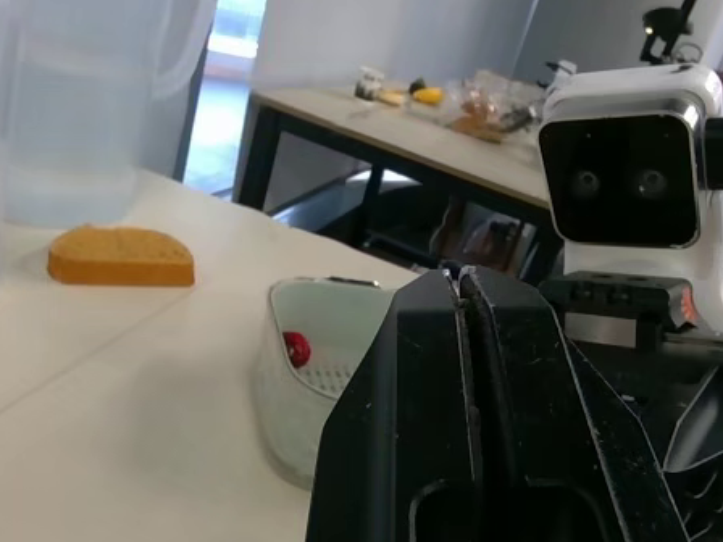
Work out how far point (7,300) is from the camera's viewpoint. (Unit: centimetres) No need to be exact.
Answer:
49 cm
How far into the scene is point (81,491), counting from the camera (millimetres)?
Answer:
351 mm
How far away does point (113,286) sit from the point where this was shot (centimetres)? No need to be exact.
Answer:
55 cm
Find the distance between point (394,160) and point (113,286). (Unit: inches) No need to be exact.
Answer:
34 in
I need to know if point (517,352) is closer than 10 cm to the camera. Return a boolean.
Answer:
true
